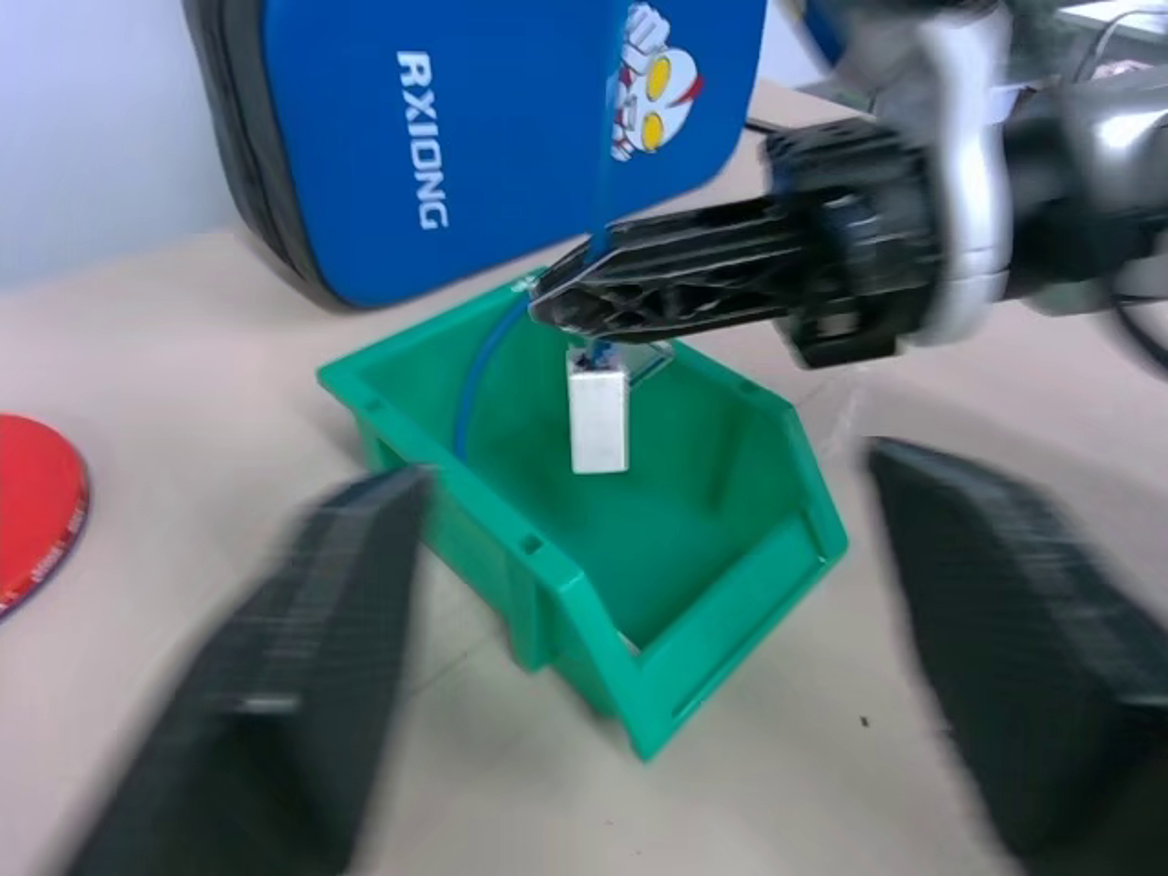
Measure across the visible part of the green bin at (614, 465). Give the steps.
Actual span ≈ 12.5 cm
Endpoints: (464, 579), (737, 374)
Span in the image = √((737 − 464)² + (579 − 374)²) = 341 px
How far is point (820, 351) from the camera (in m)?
0.197
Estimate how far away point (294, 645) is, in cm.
6.2
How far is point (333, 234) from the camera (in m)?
0.368
